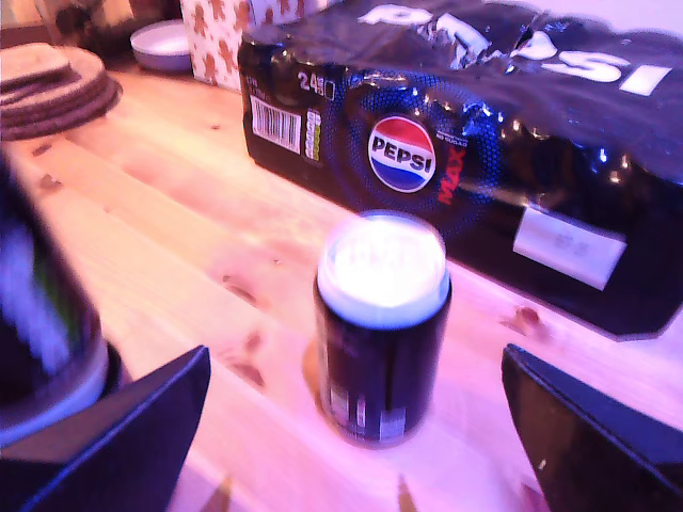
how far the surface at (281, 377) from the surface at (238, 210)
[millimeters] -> Somewhere around 183 mm.
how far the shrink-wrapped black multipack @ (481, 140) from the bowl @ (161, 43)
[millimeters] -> Somewhere around 565 mm.
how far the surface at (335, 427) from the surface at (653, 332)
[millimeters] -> Somewhere around 217 mm.
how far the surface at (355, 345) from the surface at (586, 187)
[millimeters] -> Somewhere around 176 mm.
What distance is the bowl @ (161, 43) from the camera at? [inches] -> About 27.3 in.
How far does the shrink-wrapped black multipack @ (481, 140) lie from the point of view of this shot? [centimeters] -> It's roughly 32.0 cm from the lens.
